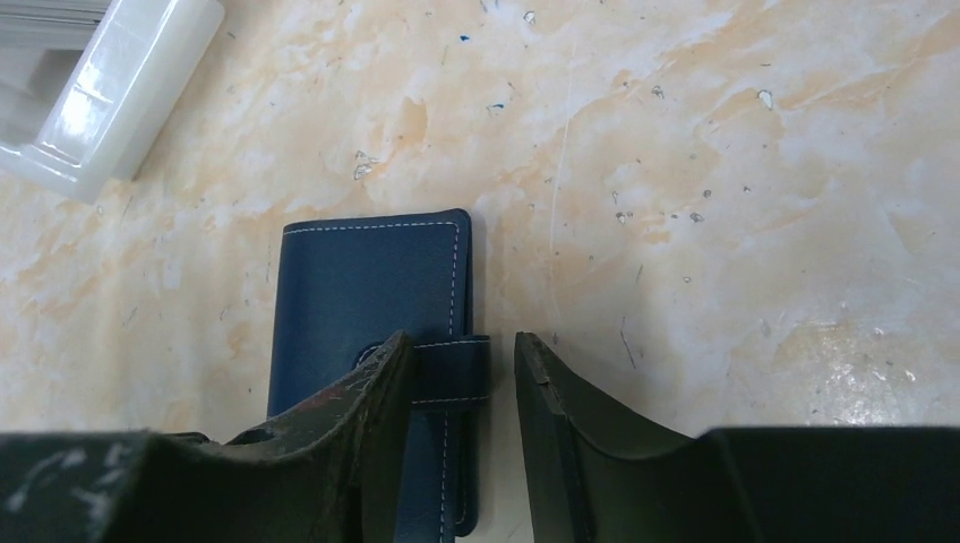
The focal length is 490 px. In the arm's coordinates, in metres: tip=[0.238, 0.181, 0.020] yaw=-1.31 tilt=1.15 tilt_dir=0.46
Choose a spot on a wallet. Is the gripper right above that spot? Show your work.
Wallet: at (375, 279)
Where the gripper would land: (467, 342)
Error right in the image ≈ -0.034 m
Error up in the image ≈ 0.023 m
Image right, in the arm's axes = (cos(yaw), sin(yaw)) = (cos(-1.31), sin(-1.31)) = (0.258, -0.966)
Image up, in the arm's axes = (-sin(yaw), cos(yaw)) = (0.966, 0.258)
Move = error right × image right + error up × image up = -0.034 × (0.258, -0.966) + 0.023 × (0.966, 0.258) = (0.013, 0.039) m
Goal = tip + move = (0.238, 0.181) + (0.013, 0.039) = (0.251, 0.220) m
Length of the move = √(0.013² + 0.039²) = 0.041 m
Lined up (within 0.02 m)? 0.041 ≥ 0.02, so no
